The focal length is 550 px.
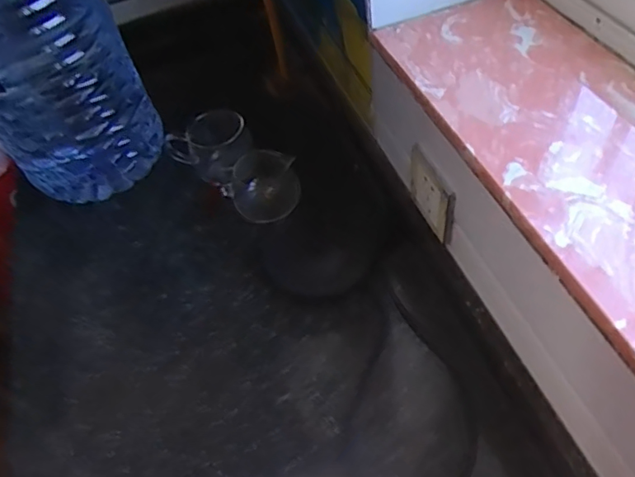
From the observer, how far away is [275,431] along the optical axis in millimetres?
585

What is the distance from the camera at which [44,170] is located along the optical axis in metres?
0.76

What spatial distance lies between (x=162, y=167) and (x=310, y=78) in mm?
307

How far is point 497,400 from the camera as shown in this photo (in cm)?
55.1

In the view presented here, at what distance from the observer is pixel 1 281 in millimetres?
1091

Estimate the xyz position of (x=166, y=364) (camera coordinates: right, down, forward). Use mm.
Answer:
(-178, 148, 646)

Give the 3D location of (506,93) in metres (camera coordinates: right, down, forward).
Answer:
(0.185, -0.142, 0.536)

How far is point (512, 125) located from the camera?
50.8 cm

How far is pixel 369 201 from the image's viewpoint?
0.74 m

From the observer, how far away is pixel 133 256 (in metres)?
0.74

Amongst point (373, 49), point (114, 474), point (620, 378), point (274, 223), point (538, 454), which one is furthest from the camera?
point (274, 223)

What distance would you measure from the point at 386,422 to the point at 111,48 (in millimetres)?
560

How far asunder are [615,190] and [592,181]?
1.8 centimetres

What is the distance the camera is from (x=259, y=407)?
60.0cm

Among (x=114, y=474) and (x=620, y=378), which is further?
(x=114, y=474)

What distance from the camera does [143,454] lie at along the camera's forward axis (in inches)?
22.88

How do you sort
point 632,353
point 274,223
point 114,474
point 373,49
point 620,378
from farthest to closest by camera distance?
point 274,223
point 373,49
point 114,474
point 620,378
point 632,353

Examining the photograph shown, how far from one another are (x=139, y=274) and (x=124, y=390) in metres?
0.16

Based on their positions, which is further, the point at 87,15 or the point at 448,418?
the point at 87,15

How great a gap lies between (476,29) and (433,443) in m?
0.45

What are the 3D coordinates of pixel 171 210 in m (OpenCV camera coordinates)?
(-0.217, -0.042, 0.810)

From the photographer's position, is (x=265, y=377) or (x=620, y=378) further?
(x=265, y=377)

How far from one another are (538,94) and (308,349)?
0.37m
